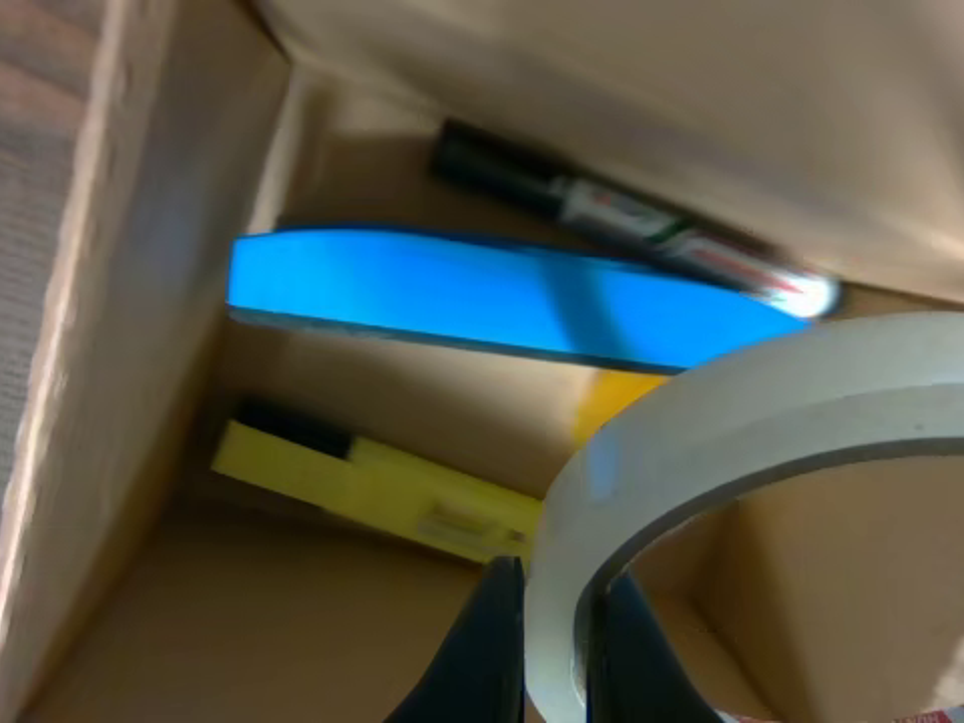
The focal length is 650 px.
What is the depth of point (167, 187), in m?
0.103
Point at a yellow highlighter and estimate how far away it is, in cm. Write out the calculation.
Position in the image: (286, 452)
Opposite edges: (365, 522), (391, 449)
Size in pixels = √((391 - 365)² + (522 - 449)²) = 77 px
Real size ≈ 2.3 cm
Depth = focal length · real size / size in pixels = 650 · 2.3 / 77 = 19.4 cm
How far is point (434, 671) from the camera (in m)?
0.062
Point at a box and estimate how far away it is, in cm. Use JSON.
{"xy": [191, 603], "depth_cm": 14.3}
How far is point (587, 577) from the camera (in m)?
0.077
